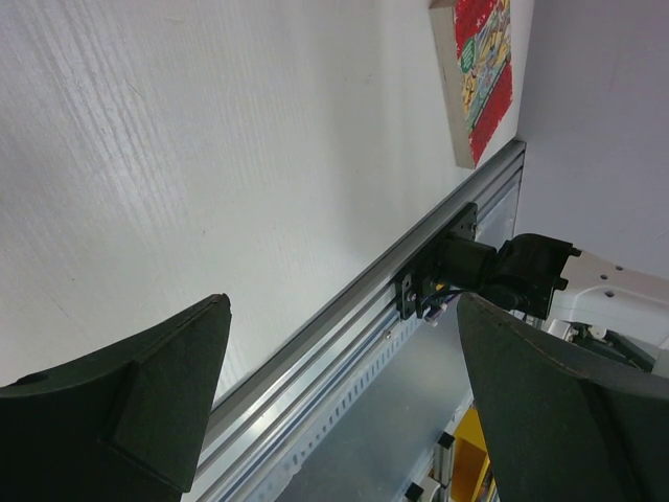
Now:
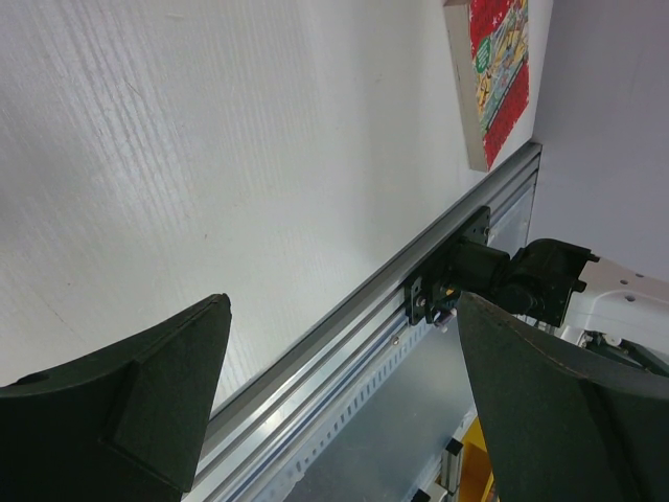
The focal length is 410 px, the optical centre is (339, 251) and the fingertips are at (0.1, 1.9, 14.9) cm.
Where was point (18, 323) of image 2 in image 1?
[26, 318]
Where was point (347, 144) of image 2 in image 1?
[338, 143]
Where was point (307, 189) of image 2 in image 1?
[300, 187]
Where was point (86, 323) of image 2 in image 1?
[90, 318]
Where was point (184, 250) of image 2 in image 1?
[183, 246]
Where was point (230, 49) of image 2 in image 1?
[226, 51]
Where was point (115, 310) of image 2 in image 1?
[118, 305]
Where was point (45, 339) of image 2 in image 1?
[51, 334]
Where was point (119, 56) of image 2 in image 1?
[121, 58]
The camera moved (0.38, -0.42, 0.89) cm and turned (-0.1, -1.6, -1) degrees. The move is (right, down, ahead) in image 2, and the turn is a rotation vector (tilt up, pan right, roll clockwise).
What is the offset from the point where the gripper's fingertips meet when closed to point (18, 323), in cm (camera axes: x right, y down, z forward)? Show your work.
In image 1: (26, 318)
Lens distortion: small
Corrected for the turn = (26, 318) rotated by (0.1, 1.6, 1) degrees = (43, 311)
Disparity in x = 43 - 18 = 25 px
Pixels from centre = 43 - 339 = -296 px
Depth = (focal length · move right - pixels from centre · move ahead) / disparity = (410 · 0.38 - (-296) · 0.89) / 25 = (155.8 - (-263.44)) / 25 = 419.24 / 25 = 16.8 cm
Right of the camera ≈ -13.4 cm
Down from the camera ≈ 3.0 cm
Offset = (right, down, depth) - fingertips = (-13.4, 3.0, 16.8) - (0.1, 1.9, 14.9) = (-13.5, 1.1, 1.9) cm
Between the fingers? no
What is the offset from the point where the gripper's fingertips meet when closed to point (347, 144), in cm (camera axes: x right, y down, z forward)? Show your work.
In image 1: (338, 143)
Lens distortion: small
Corrected for the turn = (338, 143) rotated by (0.1, 1.6, 1) degrees = (351, 142)
Disparity in x = 351 - 347 = 4 px, too small to triangulate
Depth by eye ≈ 30.7 cm
Right of the camera = (x - centre x) · depth / focal length = (347 - 339) · 30.7 / 410 = 0.6 cm
Down from the camera = (y - centre y) · depth / focal length = (144 - 251) · 30.7 / 410 = -8.0 cm
Offset = (right, down, depth) - fingertips = (0.6, -8.0, 30.7) - (0.1, 1.9, 14.9) = (0.5, -9.9, 15.8) cm
Between the fingers? no
